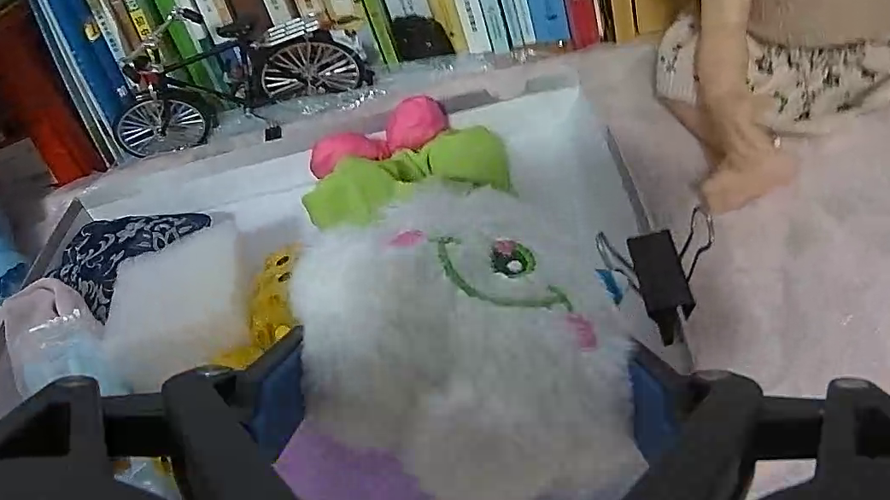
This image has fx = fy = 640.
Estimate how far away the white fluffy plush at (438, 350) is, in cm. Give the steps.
Real size ≈ 7.2 cm
Endpoints: (303, 360), (630, 336)
Apparent size = √((630 − 303)² + (360 − 336)²) = 328 px
Depth = focal length × real size ÷ apparent size = 640 × 7.2 ÷ 328 = 14.0 cm
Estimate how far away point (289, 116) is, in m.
0.39
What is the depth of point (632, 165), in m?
0.29
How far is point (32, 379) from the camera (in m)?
0.20
